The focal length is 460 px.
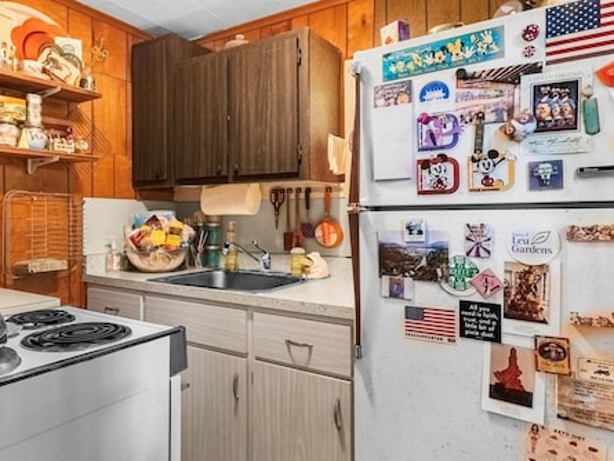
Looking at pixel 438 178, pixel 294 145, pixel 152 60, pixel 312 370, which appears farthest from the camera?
pixel 152 60

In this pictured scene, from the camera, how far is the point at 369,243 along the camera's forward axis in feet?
4.43

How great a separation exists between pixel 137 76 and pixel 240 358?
174 centimetres

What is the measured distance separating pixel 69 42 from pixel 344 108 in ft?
4.51

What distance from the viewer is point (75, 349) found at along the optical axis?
933mm

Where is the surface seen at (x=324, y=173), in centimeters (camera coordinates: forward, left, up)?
(223, -8, 28)

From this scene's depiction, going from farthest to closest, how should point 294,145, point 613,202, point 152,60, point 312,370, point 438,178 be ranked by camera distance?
point 152,60, point 294,145, point 312,370, point 438,178, point 613,202

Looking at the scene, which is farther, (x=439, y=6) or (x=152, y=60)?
(x=152, y=60)

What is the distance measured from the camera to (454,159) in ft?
3.94

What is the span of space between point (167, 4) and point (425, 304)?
2017 millimetres

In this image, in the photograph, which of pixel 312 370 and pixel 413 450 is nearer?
pixel 413 450

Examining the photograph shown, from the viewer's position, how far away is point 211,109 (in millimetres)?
2321

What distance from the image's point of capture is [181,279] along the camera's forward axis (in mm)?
2203

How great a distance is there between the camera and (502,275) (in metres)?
1.15

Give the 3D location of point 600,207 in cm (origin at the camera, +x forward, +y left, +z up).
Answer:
(104, -64, 5)

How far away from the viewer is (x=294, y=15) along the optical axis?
243 cm

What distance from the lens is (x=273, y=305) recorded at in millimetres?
1693

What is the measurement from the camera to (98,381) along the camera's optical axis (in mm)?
920

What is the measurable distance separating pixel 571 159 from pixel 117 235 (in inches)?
87.2

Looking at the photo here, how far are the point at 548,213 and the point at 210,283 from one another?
5.75 ft

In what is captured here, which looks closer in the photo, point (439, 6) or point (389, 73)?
point (389, 73)

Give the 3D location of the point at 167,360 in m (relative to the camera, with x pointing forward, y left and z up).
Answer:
(1.09, 0.34, -0.31)

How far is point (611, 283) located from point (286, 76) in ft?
5.13
